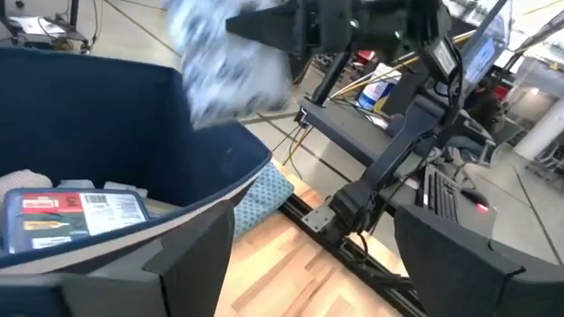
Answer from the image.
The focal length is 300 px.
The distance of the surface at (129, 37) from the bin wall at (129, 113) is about three thousand five hundred seventy-three millimetres.
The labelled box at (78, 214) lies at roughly four hundred twenty-nine millimetres from the camera.
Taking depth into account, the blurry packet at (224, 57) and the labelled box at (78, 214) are three hundred thirty millimetres apart.
